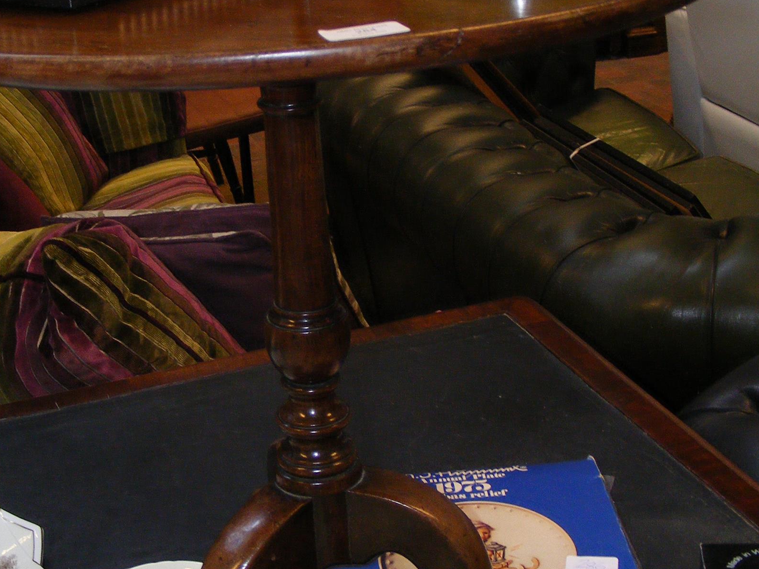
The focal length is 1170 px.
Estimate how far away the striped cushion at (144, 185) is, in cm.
234.4
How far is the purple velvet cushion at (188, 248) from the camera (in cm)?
158.8
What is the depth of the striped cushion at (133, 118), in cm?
253.3
